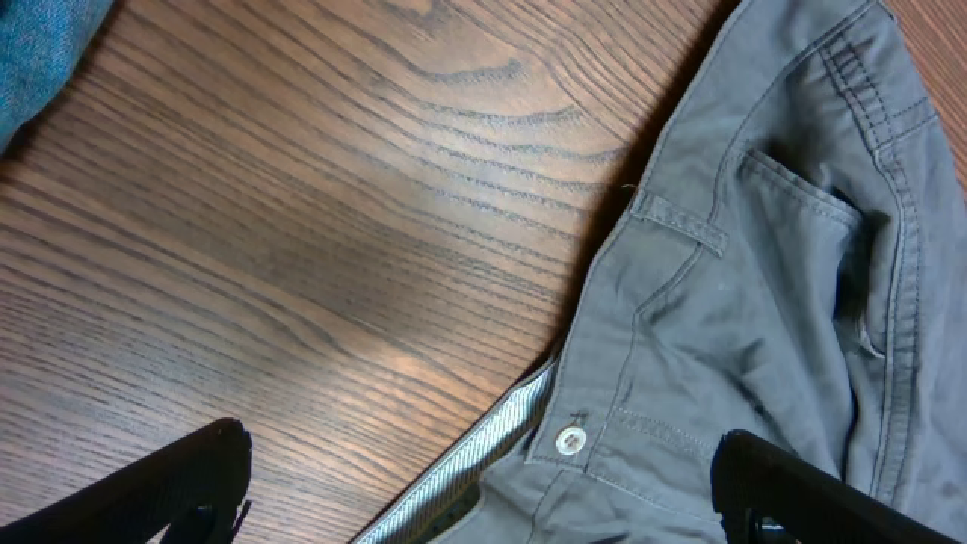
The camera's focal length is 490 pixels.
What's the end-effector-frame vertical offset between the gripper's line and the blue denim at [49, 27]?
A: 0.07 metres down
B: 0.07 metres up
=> B
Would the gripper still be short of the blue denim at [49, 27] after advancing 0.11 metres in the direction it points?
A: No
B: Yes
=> A
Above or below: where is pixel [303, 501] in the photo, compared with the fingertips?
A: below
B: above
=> A
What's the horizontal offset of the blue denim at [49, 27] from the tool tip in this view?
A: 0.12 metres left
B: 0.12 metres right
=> A
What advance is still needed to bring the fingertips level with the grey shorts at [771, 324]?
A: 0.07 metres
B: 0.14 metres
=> B
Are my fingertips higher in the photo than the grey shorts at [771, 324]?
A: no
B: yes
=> A
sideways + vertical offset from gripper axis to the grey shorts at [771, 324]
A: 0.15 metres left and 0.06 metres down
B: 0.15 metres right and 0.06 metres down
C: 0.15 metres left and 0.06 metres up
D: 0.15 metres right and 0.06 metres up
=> B
